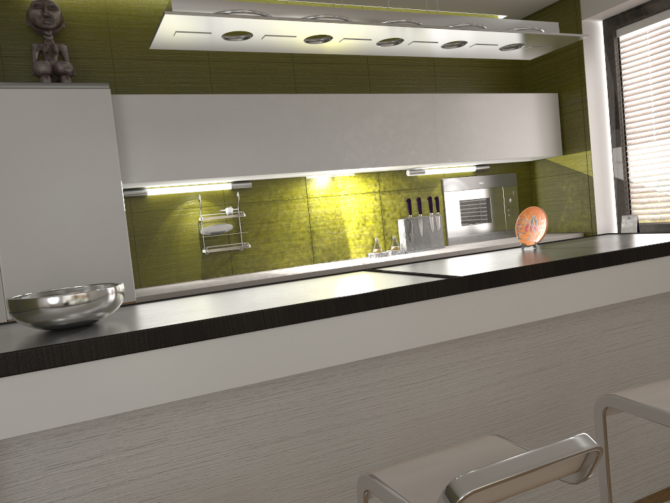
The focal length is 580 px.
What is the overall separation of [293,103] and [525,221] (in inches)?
54.9

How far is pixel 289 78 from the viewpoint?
11.6 feet

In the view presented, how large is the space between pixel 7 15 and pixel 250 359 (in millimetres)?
2432

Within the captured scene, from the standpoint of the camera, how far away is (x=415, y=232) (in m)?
3.76

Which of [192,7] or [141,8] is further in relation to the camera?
[141,8]

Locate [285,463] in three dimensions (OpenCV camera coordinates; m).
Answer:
(-0.16, 0.67, 1.84)

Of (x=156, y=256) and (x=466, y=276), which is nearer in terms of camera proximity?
(x=466, y=276)

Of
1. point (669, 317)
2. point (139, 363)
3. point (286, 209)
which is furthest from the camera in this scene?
point (286, 209)

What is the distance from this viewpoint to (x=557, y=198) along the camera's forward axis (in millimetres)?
4169

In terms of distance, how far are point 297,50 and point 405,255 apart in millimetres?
1731

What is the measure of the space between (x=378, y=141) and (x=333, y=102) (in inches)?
14.0

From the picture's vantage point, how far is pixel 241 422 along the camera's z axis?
1780 mm

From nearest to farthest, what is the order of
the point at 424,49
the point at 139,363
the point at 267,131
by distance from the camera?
the point at 139,363, the point at 424,49, the point at 267,131

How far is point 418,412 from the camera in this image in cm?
205

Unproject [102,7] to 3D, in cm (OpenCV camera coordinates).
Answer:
(-124, -130, 309)

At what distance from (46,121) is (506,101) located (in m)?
2.76

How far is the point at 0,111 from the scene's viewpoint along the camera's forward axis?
98.1 inches

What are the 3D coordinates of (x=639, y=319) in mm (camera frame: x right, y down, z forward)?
(1331, 296, 2536)

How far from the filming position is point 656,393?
5.74 feet

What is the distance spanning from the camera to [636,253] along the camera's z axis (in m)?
2.22

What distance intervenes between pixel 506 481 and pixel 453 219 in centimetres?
300

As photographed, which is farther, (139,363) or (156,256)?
(156,256)

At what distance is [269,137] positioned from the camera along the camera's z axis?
3.14 metres
